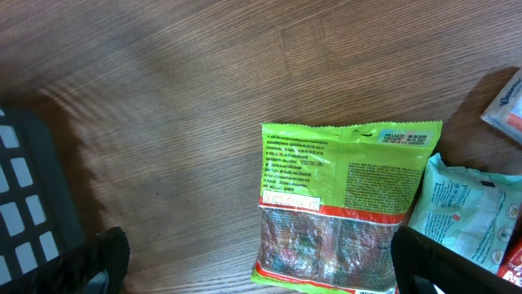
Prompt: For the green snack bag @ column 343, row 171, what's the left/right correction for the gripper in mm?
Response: The lateral move that lines the hand up with the green snack bag @ column 343, row 171 is 68 millimetres to the right.

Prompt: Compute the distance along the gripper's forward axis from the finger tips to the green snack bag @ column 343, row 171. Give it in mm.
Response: Counting only the direction the gripper points, the green snack bag @ column 343, row 171 is ahead of the jaw tips by 118 millimetres.

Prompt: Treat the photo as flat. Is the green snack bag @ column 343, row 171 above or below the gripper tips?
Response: The green snack bag @ column 343, row 171 appears above the gripper tips in the photo.

